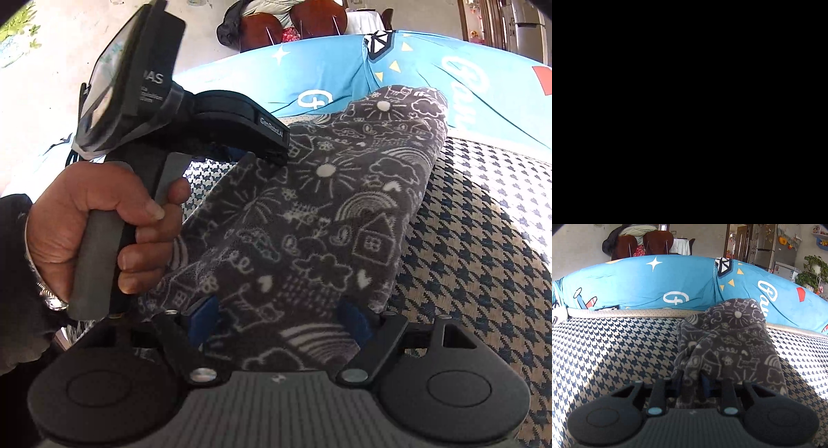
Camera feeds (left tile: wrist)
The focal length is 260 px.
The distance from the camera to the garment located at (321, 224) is 19 centimetres.
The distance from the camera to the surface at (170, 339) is 7 centimetres.
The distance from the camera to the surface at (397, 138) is 25 centimetres.
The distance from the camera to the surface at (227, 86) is 53 centimetres.
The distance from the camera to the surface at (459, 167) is 26 centimetres.
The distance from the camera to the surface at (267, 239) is 19 centimetres.
